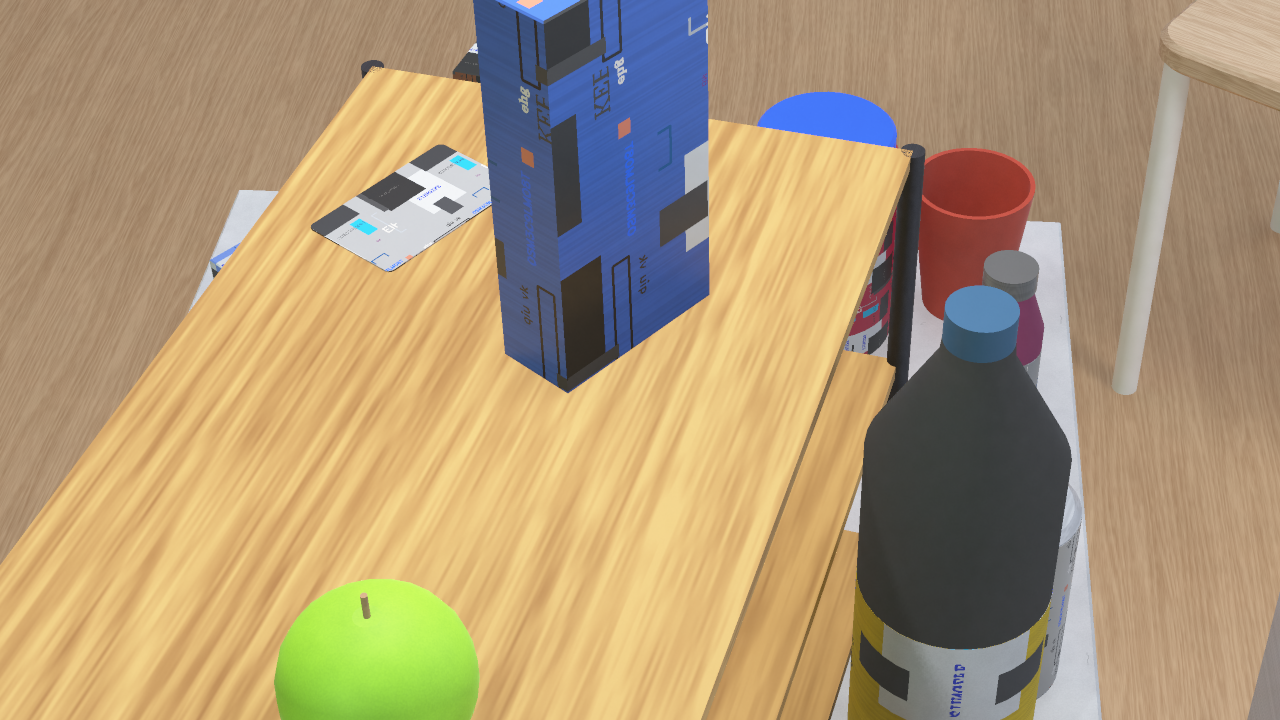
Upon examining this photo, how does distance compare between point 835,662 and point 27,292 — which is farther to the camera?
point 27,292

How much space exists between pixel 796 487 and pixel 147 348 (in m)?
1.59

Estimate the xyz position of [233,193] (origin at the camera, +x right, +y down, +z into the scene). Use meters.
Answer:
(-0.524, -0.215, 2.686)

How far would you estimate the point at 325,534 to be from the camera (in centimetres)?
80.8

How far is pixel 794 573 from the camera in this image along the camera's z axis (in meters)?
0.96

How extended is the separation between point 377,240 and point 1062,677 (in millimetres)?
432

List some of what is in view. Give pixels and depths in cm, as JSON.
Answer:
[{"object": "cup", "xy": [963, 237], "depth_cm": 125.8}, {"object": "card", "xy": [410, 208], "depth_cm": 96.6}]

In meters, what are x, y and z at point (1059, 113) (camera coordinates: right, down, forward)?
(0.559, -0.328, 2.774)

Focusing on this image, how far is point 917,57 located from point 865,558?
2055 mm

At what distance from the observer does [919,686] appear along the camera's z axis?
929 mm

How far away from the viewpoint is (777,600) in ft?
3.13

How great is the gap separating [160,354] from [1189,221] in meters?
1.92

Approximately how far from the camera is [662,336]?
893 millimetres

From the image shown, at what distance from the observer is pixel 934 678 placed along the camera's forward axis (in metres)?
0.92

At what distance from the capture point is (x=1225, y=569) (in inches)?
84.37

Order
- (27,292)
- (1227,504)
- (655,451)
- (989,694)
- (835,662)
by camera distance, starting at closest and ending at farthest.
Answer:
(655,451), (989,694), (835,662), (1227,504), (27,292)

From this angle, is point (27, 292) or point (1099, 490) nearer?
point (1099, 490)

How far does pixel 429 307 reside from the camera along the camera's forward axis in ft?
2.99
